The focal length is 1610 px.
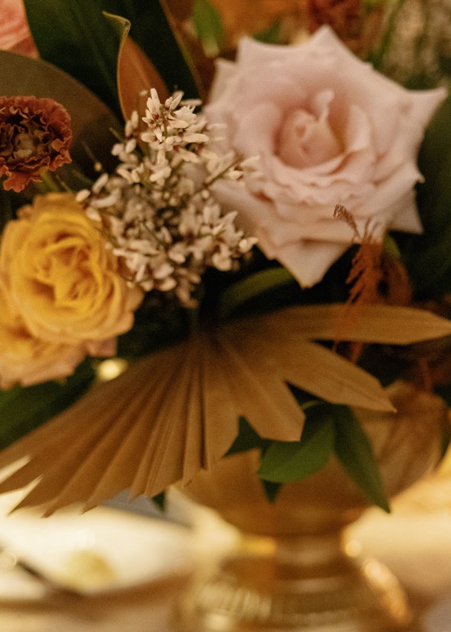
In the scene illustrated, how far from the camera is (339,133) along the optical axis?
0.88 metres

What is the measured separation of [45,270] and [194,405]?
11 cm

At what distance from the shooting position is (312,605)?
1.02 metres

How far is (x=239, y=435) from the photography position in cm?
91

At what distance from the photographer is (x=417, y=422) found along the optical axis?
3.15 feet

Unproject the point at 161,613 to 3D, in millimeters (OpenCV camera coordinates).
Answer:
(-43, 201, 1083)

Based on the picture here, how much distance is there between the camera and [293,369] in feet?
2.85

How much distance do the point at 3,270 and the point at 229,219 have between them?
133 millimetres

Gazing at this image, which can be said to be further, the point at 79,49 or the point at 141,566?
the point at 141,566

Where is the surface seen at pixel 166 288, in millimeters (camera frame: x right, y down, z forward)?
(-31, -14, 848)

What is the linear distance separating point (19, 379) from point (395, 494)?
254 millimetres

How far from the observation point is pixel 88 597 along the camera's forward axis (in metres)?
1.11

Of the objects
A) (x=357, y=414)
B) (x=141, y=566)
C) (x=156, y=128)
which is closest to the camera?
(x=156, y=128)

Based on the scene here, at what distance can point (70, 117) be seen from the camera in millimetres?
836

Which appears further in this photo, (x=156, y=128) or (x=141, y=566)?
(x=141, y=566)

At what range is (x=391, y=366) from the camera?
93 cm

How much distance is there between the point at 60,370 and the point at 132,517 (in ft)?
1.31

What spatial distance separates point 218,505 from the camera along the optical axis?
1.02m

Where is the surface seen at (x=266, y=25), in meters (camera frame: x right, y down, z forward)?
(0.03, -0.19, 1.08)

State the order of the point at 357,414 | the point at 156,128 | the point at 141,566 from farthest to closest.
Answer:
the point at 141,566, the point at 357,414, the point at 156,128

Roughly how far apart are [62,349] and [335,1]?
262 mm

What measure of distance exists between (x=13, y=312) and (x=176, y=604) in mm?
284
